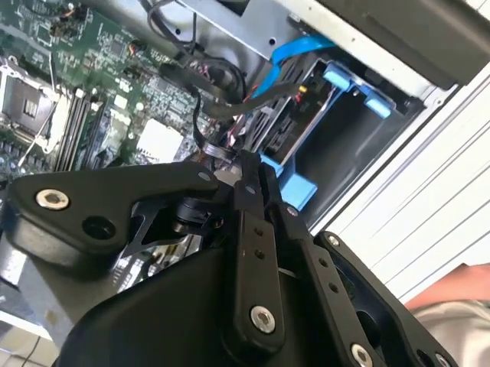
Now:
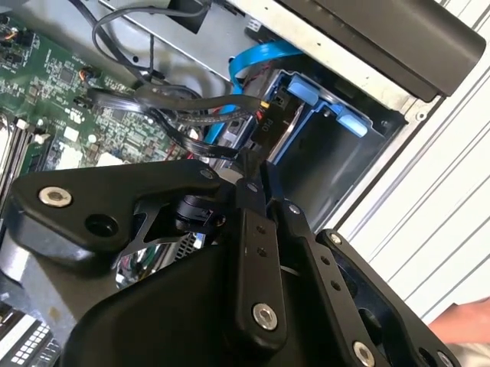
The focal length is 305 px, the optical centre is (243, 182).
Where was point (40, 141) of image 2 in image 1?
[96, 109]
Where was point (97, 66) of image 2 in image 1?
[143, 39]
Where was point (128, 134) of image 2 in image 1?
[171, 103]
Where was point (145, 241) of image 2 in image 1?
on the gripper
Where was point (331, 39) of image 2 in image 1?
[364, 35]
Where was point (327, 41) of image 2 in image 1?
[361, 37]
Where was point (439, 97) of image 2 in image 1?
[457, 85]
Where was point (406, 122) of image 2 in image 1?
[425, 107]
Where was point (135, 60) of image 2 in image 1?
[178, 33]
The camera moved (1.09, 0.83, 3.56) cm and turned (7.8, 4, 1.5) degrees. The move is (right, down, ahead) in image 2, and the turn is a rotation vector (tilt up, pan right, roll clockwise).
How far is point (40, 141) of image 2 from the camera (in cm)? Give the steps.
Same point in image 1: (96, 109)
Lens distortion: small
With the camera's turn undone = (96, 109) rotated by (-7.8, -4, -1.5) degrees = (71, 154)
Disparity in x = 71 − 40 = 31 px
Pixels from centre = 71 − 243 = -172 px
Depth = (focal length × move right − pixels from centre × move ahead) / disparity = (305 × 1.09 − (-172) × 3.56) / 31 = (332.45 − (-612.32)) / 31 = 944.77 / 31 = 30.5 cm
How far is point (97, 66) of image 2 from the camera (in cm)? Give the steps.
Same point in image 1: (143, 39)
Lens distortion: small
With the camera's turn undone = (143, 39) rotated by (-7.8, -4, -1.5) degrees = (122, 87)
Disparity in x = 122 − 97 = 25 px
Pixels from centre = 122 − 243 = -121 px
Depth = (focal length × move right − pixels from centre × move ahead) / disparity = (305 × 1.09 − (-121) × 3.56) / 25 = (332.45 − (-430.76)) / 25 = 763.21 / 25 = 30.5 cm
